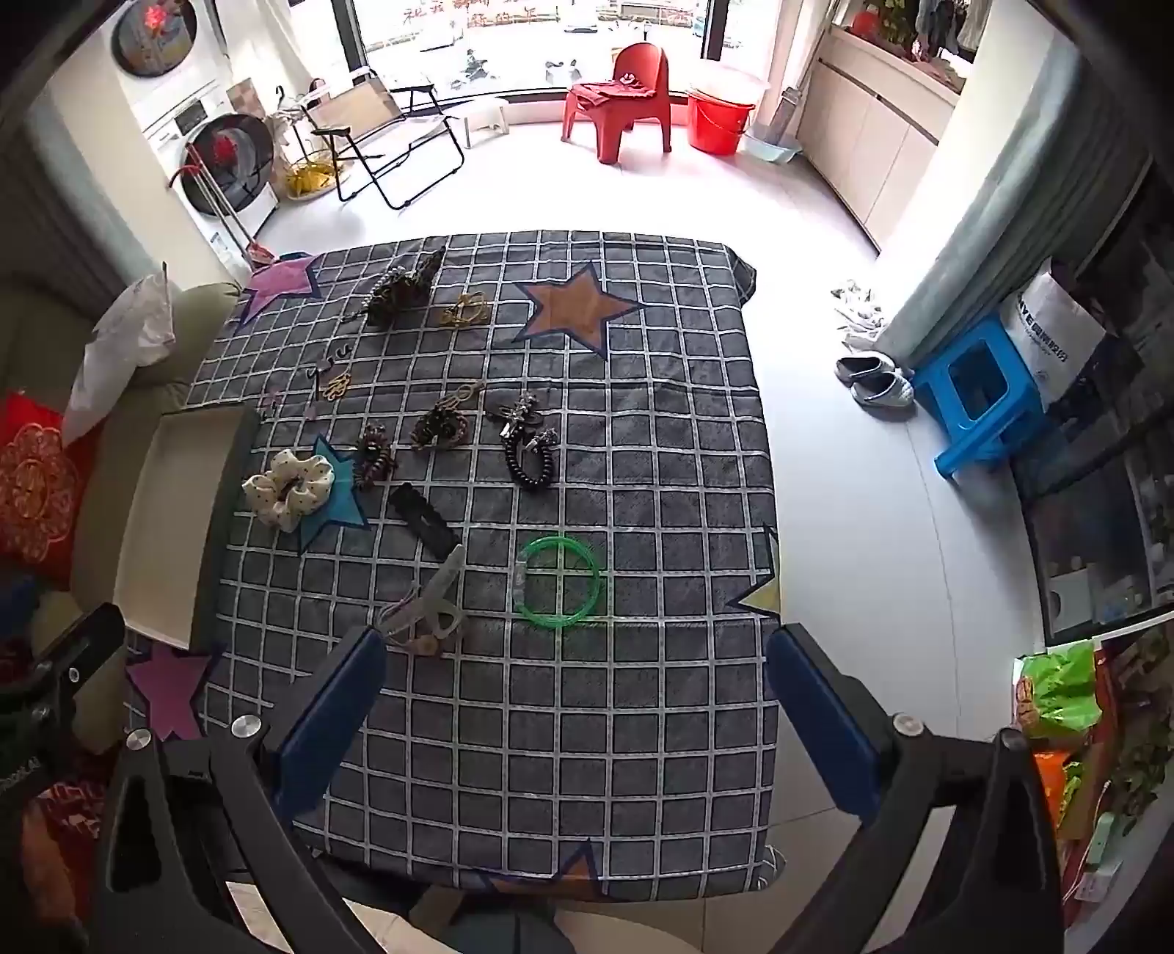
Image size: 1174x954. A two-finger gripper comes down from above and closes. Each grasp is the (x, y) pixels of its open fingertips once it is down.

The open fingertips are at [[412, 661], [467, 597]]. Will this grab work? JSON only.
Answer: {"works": true}

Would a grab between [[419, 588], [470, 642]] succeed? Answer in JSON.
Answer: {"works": true}

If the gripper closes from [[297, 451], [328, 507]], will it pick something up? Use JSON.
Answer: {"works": true}

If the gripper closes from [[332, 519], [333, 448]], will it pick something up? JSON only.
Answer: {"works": false, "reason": "slips"}

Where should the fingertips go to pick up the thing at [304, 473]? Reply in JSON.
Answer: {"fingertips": [[296, 454], [313, 517]]}

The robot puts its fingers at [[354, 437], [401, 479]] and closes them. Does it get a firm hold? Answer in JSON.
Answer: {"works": true}

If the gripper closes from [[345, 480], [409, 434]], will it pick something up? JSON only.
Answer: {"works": false, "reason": "slips"}

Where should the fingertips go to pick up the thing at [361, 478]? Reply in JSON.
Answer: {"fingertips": [[355, 445], [390, 478]]}

